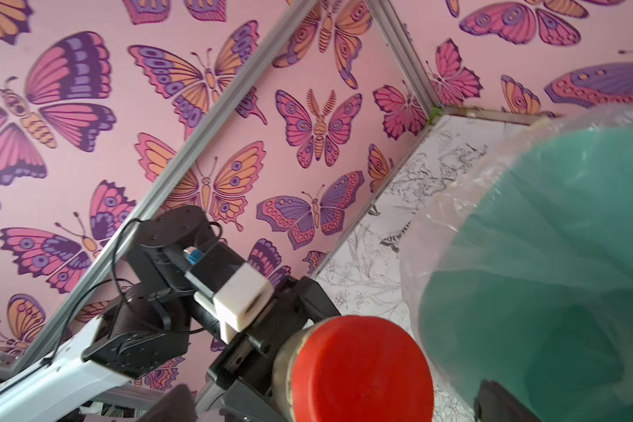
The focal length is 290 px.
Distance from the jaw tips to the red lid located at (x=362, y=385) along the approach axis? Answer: approx. 3.0 centimeters
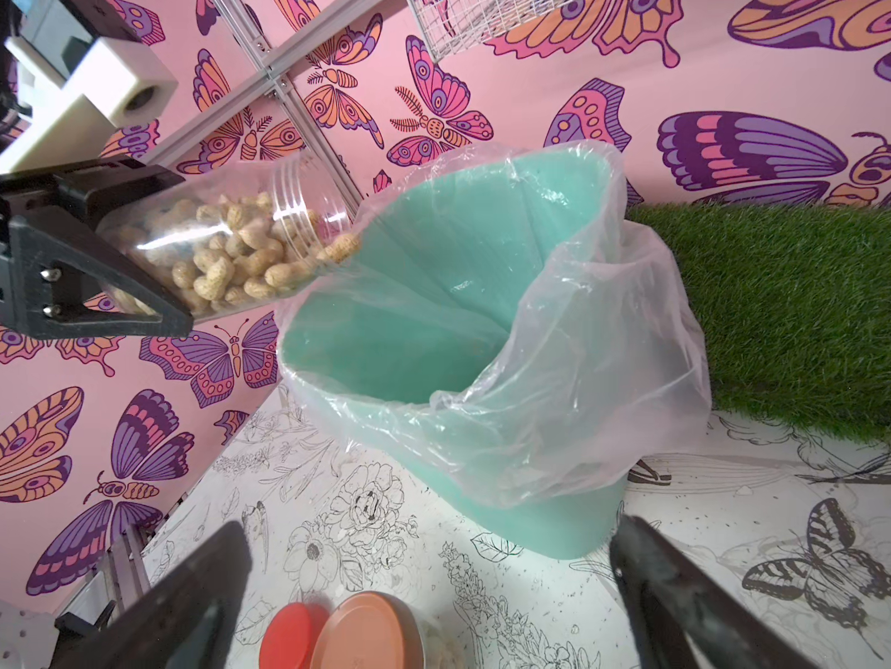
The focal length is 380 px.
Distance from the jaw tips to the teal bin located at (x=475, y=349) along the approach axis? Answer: approx. 28.7 centimeters
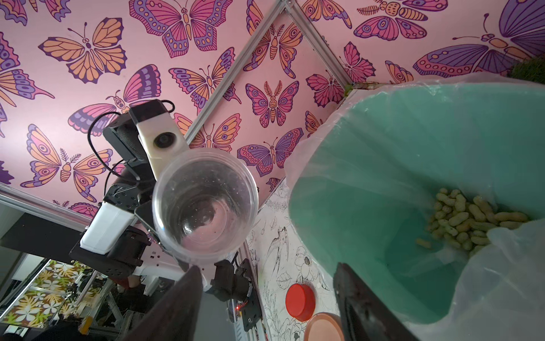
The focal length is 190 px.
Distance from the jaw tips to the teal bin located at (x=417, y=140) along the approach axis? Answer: approx. 19.9 centimeters
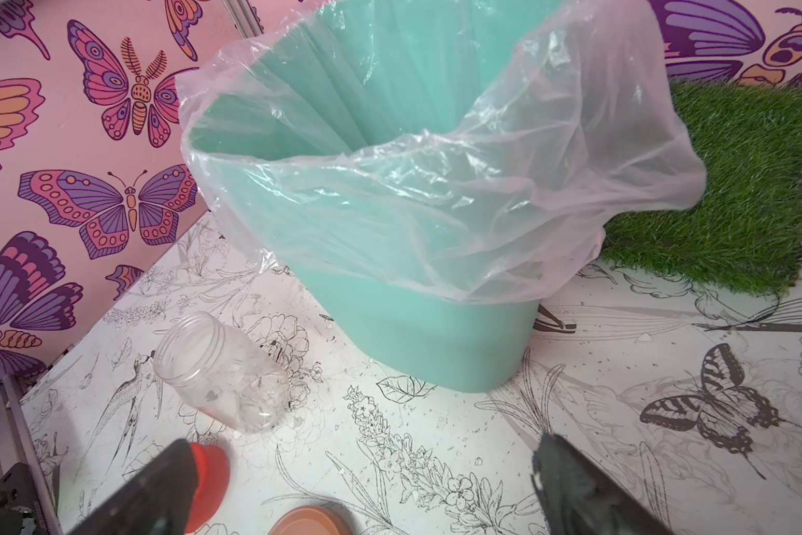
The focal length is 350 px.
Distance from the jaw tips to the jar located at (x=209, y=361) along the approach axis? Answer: approx. 16.2 centimeters
